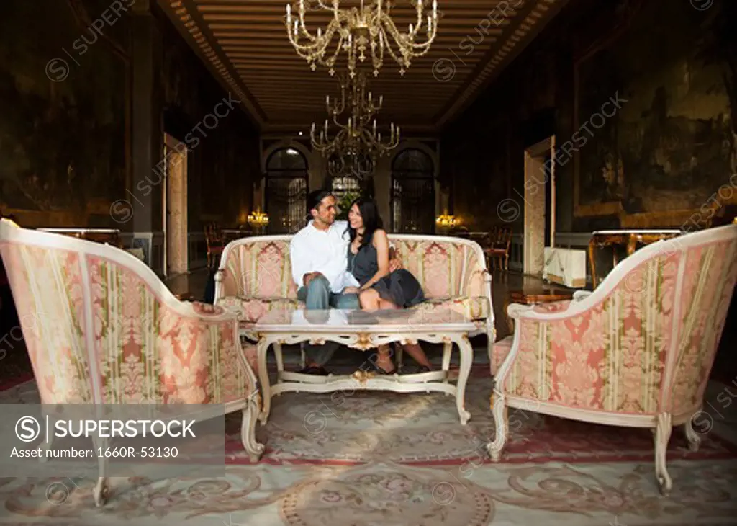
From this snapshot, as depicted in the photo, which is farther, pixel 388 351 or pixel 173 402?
pixel 388 351

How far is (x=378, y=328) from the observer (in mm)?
2957

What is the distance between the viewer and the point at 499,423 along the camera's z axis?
2.56 metres

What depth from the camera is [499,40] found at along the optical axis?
34.2 feet

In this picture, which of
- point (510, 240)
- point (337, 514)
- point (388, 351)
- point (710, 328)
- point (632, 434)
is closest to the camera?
point (337, 514)

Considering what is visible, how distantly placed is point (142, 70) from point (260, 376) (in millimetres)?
7157

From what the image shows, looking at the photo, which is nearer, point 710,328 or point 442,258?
point 710,328

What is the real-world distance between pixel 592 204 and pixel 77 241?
7576 millimetres

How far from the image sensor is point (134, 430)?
221cm

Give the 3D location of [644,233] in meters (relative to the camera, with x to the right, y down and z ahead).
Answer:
(2.94, -0.31, 6.25)

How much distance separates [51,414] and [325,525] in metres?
1.20

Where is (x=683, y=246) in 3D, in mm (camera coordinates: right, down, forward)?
(1171, -63, 2182)

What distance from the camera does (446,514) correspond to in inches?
79.7

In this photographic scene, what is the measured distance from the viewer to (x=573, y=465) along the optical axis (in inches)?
96.7

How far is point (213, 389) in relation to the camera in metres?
2.38

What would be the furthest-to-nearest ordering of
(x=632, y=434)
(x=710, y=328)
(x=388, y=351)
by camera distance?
1. (x=388, y=351)
2. (x=632, y=434)
3. (x=710, y=328)

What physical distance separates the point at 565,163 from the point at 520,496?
7.96 metres

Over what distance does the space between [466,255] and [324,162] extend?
15557 millimetres

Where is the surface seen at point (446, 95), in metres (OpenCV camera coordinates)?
(1.99, -4.26, 14.93)

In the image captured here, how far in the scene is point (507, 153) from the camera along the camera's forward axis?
1234 centimetres

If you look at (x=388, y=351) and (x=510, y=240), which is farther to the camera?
(x=510, y=240)

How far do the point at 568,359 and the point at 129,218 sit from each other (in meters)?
7.67

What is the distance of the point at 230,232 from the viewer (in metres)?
13.6
